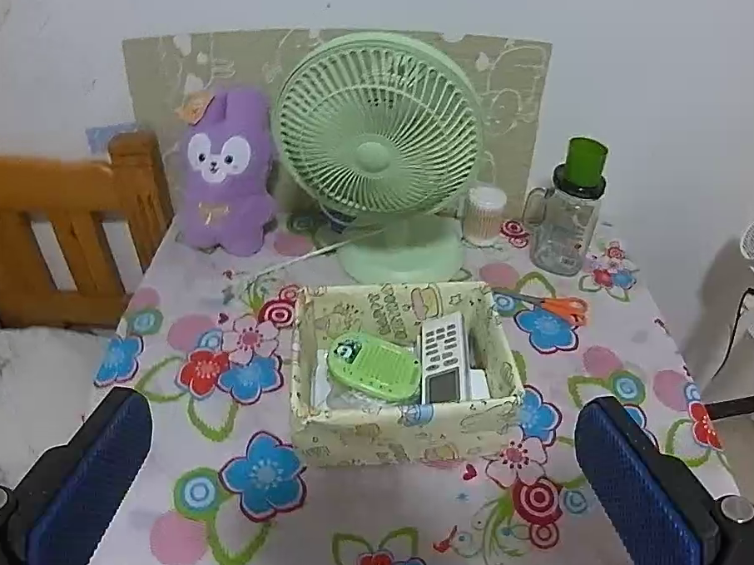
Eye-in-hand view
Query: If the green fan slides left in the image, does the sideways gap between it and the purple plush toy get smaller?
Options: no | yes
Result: yes
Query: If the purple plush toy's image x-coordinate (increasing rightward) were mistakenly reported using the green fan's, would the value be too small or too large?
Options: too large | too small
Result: too large
